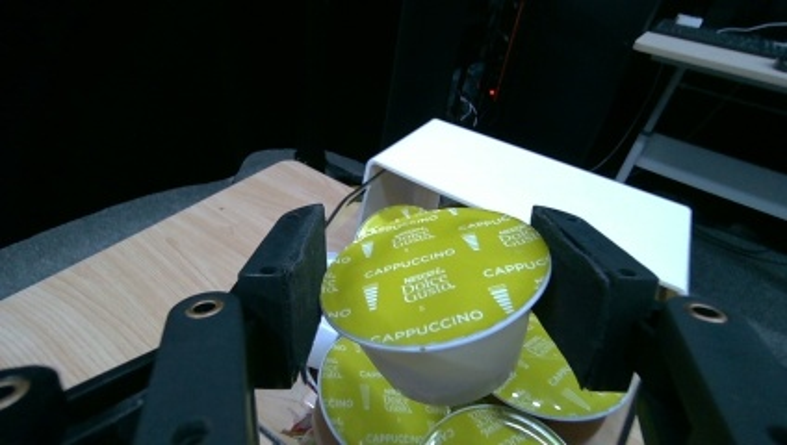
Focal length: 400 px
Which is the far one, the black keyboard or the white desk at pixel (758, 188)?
Between the white desk at pixel (758, 188) and the black keyboard, the one that lies farther from the camera is the white desk.
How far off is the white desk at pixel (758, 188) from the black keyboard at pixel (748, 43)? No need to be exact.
Between the black keyboard at pixel (748, 43) and the white desk at pixel (758, 188), the distance is 0.58 m.
